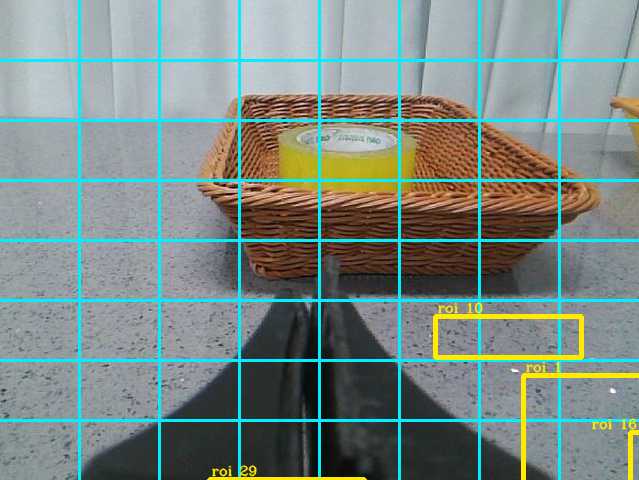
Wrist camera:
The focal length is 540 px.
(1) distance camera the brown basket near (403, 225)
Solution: 30.8 centimeters
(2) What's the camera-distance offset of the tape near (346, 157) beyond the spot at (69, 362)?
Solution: 11.8 centimeters
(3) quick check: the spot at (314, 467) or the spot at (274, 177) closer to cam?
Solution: the spot at (314, 467)
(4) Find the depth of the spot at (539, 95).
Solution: 78.3 centimeters
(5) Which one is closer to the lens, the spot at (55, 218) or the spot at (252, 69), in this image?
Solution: the spot at (55, 218)
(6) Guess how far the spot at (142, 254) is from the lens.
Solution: 37.1 centimeters
